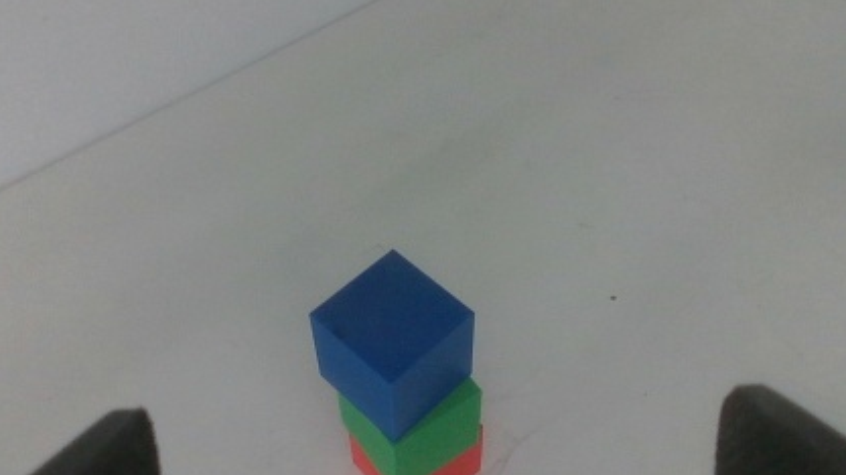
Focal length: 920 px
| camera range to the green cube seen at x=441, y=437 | 42.5 cm. |
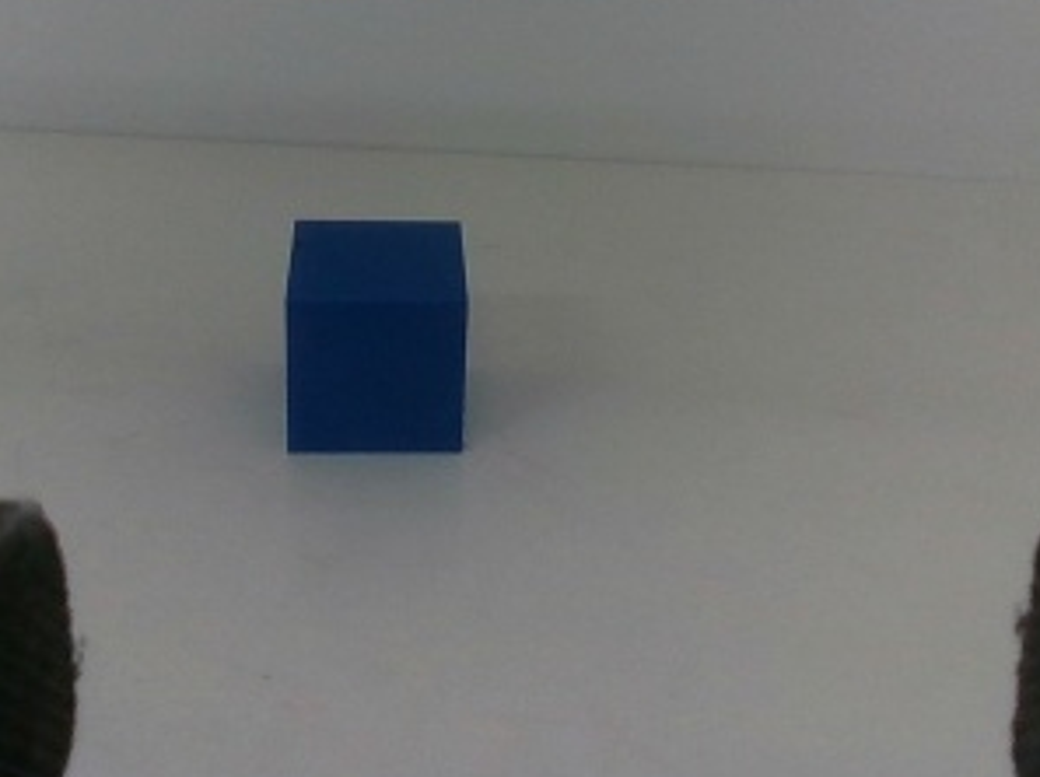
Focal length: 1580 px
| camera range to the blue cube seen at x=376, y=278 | 44.1 cm. |
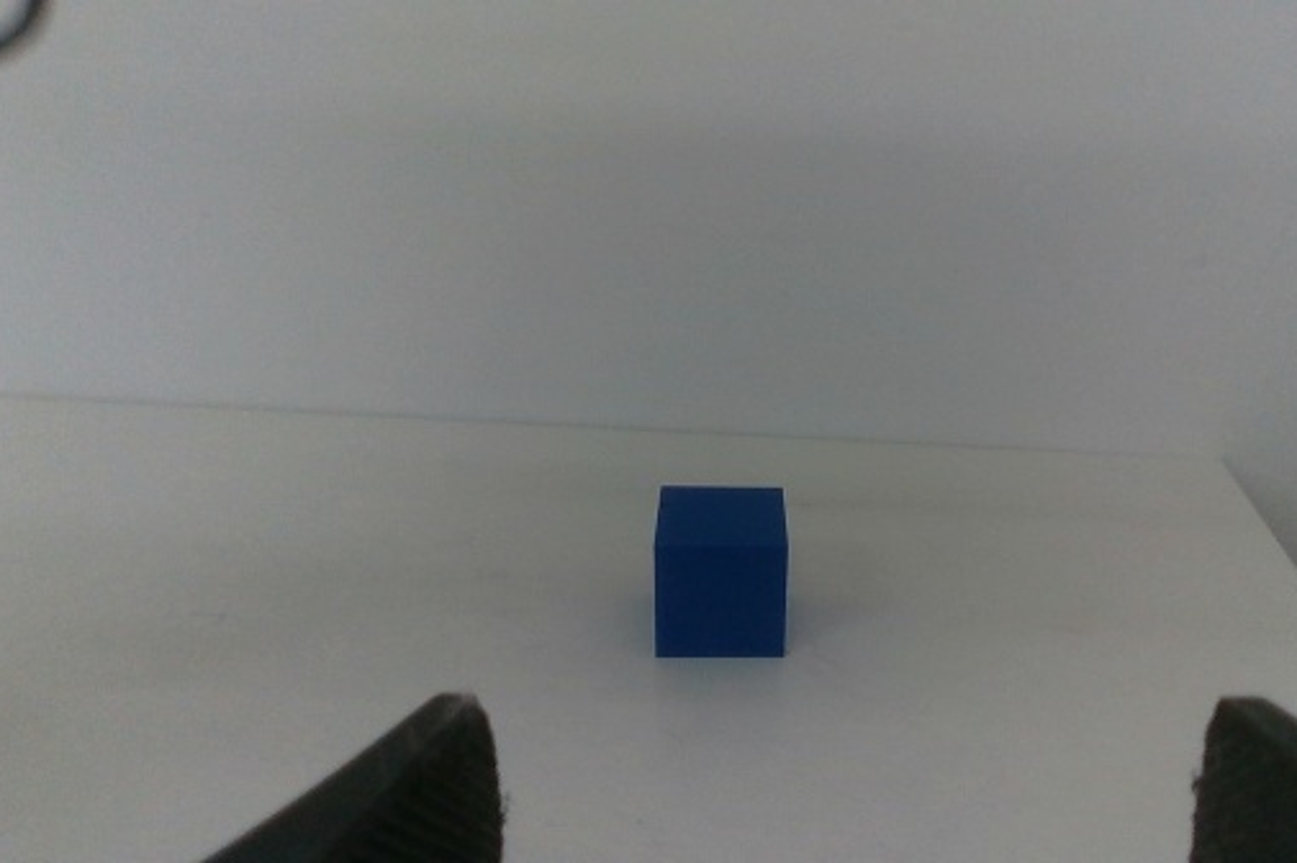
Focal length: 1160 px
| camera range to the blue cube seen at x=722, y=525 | 44.5 cm. |
